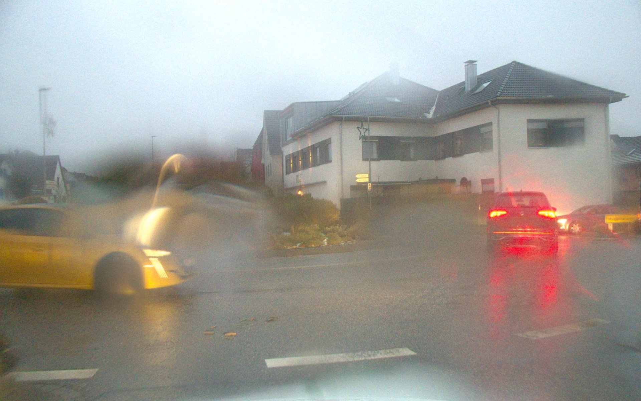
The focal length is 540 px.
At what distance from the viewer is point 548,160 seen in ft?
110

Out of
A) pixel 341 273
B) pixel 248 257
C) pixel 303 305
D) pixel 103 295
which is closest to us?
pixel 303 305

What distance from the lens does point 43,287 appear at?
823cm

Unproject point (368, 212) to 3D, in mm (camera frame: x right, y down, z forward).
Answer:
(2697, 919, 34403)

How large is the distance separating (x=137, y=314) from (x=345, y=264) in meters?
4.96

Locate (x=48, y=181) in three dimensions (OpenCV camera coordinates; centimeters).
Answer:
(-1676, -92, 3263)

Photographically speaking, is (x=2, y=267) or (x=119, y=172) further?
(x=119, y=172)

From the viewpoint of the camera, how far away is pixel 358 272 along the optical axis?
1085cm

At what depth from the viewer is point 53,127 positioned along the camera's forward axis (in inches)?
1244

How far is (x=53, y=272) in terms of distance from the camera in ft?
26.6

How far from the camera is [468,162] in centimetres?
3664

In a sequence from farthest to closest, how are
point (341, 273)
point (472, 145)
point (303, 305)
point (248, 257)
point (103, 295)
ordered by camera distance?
point (472, 145) → point (248, 257) → point (341, 273) → point (103, 295) → point (303, 305)

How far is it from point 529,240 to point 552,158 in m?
22.1

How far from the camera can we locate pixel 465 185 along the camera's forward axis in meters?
37.1

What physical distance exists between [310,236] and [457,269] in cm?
530

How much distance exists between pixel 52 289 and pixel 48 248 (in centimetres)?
59

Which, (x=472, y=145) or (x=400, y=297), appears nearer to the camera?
(x=400, y=297)

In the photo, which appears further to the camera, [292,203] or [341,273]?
[292,203]

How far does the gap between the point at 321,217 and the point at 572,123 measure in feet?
73.6

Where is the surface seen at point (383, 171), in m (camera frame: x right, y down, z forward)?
(4.21, -1.78, 39.44)

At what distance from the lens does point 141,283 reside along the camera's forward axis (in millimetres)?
8132

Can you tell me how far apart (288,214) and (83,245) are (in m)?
7.57

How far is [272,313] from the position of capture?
291 inches
